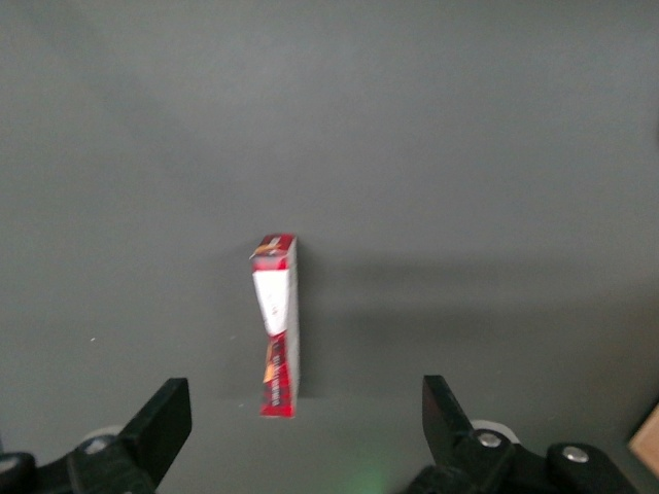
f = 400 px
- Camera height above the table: 527 millimeters
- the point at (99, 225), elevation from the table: 0 millimeters
